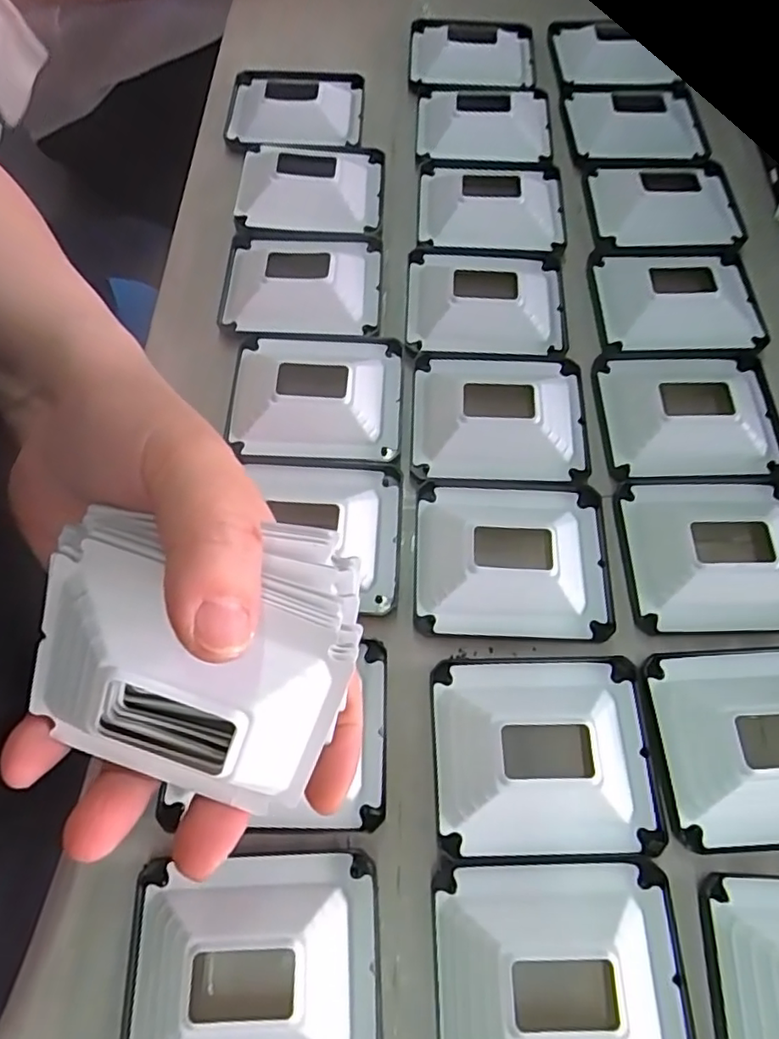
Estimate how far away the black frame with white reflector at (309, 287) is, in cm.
30.2
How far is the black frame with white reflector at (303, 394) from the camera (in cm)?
27.4
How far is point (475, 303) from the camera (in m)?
0.296
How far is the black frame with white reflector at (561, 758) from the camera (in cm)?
21.4
